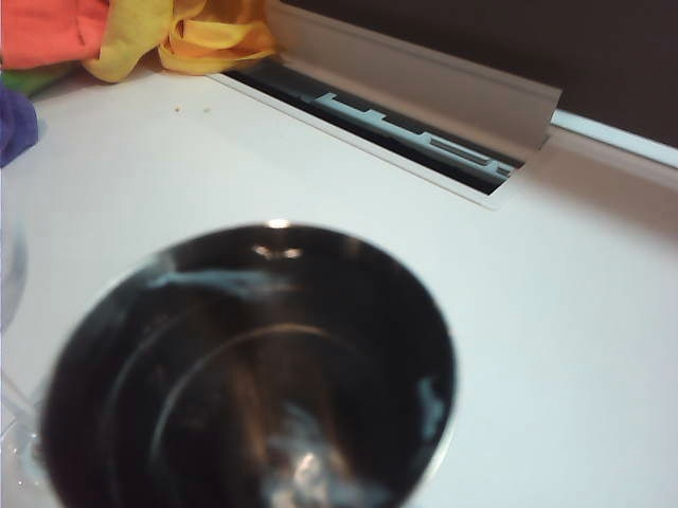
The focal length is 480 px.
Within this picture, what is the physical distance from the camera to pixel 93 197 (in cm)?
39.0

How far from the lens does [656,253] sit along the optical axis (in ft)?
1.124

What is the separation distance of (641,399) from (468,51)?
0.345 metres

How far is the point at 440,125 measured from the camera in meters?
0.475

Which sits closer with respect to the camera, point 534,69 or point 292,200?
point 292,200

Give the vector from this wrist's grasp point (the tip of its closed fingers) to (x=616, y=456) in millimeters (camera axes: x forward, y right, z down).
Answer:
(143, 143, 64)

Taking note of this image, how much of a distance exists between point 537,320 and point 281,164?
0.806ft

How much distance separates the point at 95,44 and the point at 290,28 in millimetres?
212

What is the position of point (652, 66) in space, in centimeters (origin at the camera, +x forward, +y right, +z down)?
(37.2, 23.6, -14.4)

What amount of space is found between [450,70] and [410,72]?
0.150 ft

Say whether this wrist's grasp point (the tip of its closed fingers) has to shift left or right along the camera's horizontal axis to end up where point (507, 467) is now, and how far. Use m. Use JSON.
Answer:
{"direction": "right", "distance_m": 0.088}

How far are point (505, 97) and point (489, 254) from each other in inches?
6.74

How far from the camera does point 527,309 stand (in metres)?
0.306

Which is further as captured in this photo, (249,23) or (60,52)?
(249,23)

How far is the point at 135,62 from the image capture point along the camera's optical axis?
1.749ft

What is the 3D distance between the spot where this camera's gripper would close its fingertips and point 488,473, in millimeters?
173

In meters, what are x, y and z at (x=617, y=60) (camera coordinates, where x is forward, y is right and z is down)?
(0.386, 0.217, -0.153)

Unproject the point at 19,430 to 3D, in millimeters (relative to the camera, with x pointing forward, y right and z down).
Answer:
(246, -166, 91)

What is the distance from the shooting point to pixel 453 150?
439 millimetres

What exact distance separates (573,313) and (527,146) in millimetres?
192

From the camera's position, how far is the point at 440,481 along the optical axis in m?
0.231

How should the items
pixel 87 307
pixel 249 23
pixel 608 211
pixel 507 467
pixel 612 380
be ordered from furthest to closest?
pixel 249 23 > pixel 608 211 > pixel 87 307 > pixel 612 380 > pixel 507 467

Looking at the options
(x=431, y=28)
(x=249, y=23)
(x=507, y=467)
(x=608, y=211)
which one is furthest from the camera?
(x=249, y=23)

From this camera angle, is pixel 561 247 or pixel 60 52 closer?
pixel 561 247

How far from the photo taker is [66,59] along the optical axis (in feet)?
1.638

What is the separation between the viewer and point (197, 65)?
0.547 m

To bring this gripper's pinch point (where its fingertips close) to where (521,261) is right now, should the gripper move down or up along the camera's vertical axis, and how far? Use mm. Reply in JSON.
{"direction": "up", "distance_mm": 31}
